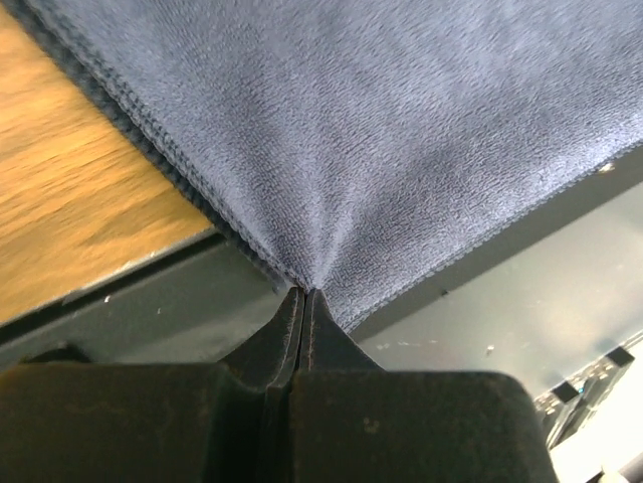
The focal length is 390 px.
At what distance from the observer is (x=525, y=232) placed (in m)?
0.278

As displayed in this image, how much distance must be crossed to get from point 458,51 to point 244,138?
3.76 inches

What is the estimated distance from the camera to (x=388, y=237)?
18.7cm

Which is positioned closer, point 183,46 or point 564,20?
point 183,46

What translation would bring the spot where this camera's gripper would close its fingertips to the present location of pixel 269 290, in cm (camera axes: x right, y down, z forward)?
(-2.1, 0.3, 4.9)

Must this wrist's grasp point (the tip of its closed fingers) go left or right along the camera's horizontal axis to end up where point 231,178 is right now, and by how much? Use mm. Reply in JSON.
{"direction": "left", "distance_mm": 28}

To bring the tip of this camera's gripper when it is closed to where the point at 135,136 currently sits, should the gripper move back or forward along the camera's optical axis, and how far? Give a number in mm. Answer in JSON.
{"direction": "back", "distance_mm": 23}

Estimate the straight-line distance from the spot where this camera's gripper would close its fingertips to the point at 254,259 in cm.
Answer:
3.4

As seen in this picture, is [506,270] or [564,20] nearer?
[564,20]

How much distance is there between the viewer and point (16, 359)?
6.22 inches

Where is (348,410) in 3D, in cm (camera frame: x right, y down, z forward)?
(0.2, 1.3, 3.1)

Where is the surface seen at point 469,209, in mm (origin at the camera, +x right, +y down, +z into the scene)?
(73, -18, 197)

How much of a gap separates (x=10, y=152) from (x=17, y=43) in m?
0.031

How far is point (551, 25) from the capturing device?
174mm

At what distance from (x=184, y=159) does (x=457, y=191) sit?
0.413ft

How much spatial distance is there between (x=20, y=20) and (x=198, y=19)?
0.045 meters

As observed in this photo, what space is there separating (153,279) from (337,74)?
4.37 inches

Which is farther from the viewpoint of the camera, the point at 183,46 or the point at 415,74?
the point at 415,74

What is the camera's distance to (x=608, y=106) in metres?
0.197

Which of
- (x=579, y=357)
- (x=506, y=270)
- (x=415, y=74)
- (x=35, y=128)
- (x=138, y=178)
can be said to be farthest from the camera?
(x=579, y=357)

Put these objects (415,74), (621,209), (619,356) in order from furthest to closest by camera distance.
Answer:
(619,356), (621,209), (415,74)

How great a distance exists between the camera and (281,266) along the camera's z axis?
6.57 inches

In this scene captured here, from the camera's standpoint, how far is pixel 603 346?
569mm

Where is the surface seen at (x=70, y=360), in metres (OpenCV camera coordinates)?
(-0.110, 0.049, 0.168)

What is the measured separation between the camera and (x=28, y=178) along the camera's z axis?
122 mm

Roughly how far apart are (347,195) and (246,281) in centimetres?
6.3

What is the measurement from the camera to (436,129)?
17.4 cm
